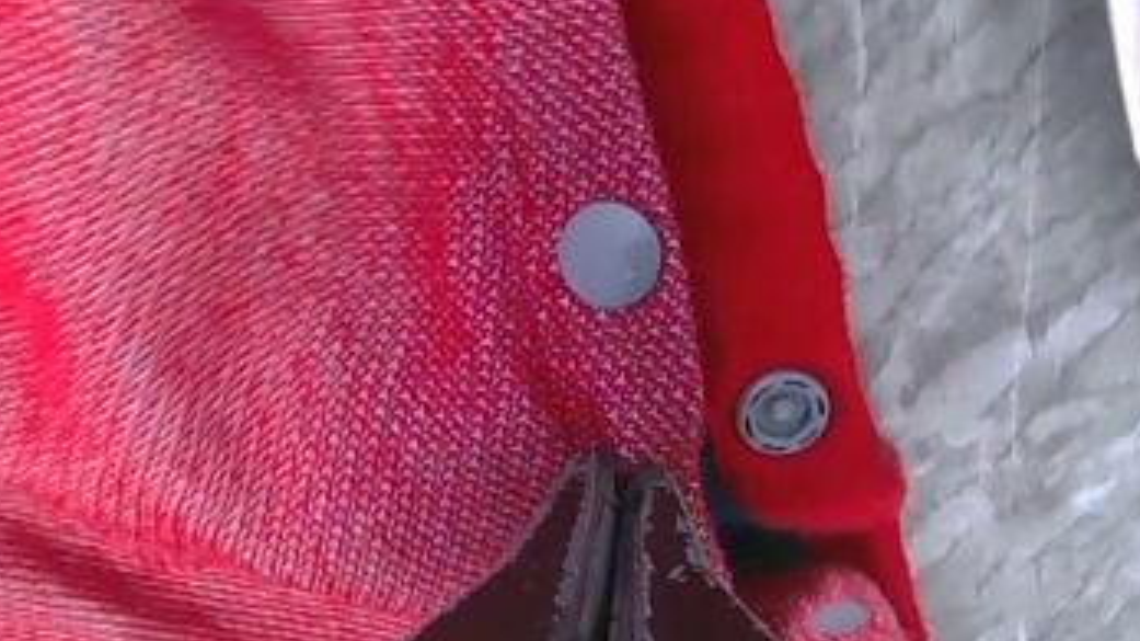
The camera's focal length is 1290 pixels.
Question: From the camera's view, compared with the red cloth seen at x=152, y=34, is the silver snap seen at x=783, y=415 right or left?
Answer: right

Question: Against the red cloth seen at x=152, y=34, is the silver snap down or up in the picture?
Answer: down

